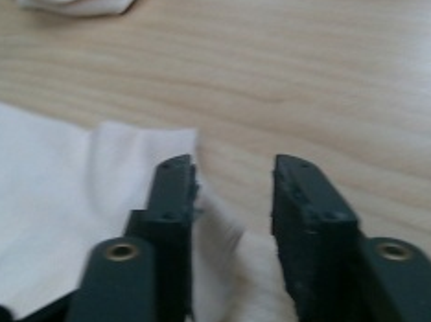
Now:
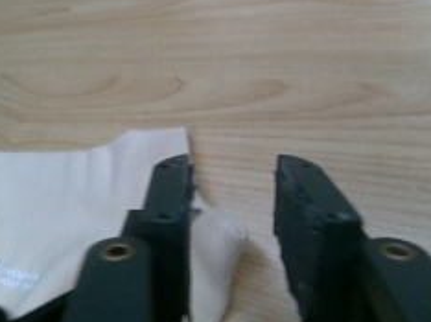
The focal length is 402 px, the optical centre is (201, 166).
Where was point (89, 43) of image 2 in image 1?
out of view
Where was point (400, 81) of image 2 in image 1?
out of view
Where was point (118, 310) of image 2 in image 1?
on the gripper
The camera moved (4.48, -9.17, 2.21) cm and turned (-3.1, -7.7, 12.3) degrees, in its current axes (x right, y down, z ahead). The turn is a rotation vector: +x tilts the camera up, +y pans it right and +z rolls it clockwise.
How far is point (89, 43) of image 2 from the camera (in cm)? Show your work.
Match in image 1: out of view, so can't triangulate
Depth ≈ 23.8 cm
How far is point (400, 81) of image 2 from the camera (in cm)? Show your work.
Match in image 1: out of view, so can't triangulate
Depth ≈ 14.8 cm
